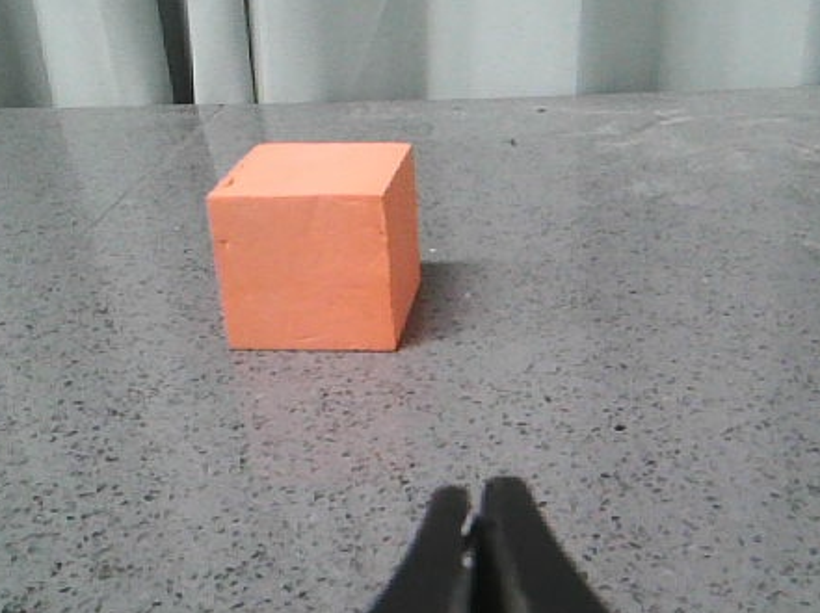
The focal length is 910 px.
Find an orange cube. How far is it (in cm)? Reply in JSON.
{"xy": [315, 246], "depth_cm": 31.0}
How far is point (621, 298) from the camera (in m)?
0.36
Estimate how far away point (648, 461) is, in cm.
26.5
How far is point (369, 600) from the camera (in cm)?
22.0
